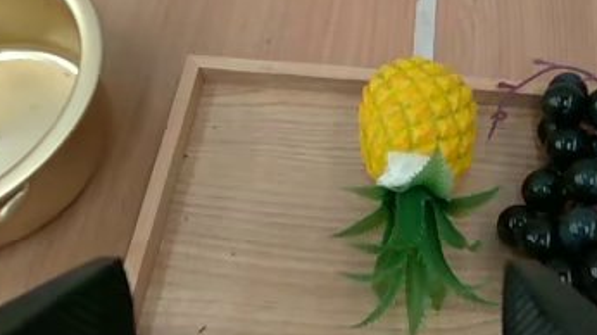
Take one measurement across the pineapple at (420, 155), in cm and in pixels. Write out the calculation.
True span ≈ 11.8 cm
Edge pixels: (408, 321), (428, 61)
Span in pixels = √((428 − 408)² + (321 − 61)²) = 261 px
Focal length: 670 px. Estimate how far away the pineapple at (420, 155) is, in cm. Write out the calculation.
Depth = focal length × true span / span in pixels = 670 × 11.8 / 261 = 30.3 cm
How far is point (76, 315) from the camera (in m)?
0.098
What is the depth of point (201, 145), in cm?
35.9
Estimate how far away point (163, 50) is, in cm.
40.3
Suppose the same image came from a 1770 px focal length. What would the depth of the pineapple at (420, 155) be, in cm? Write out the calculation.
Depth = focal length × true span / span in pixels = 1770 × 11.8 / 261 = 80.0 cm
